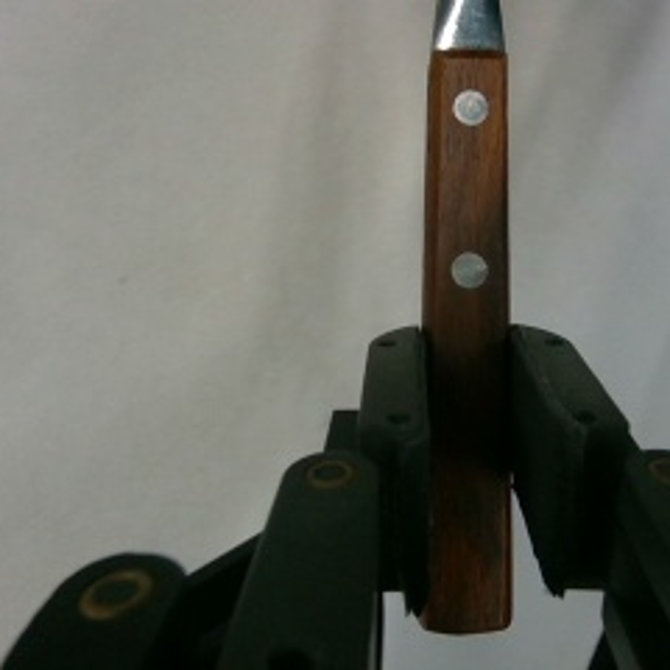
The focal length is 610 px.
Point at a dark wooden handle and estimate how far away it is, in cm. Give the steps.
Position in the image: (467, 305)
Edge pixels: (466, 51), (466, 632)
Size in the image = 632 − 51 = 581 px
Actual size ≈ 8.3 cm
Depth = focal length × actual size ÷ size in the image = 610 × 8.3 ÷ 581 = 8.7 cm
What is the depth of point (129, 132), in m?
0.135
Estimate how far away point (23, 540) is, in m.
0.133
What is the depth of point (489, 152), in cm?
8.6
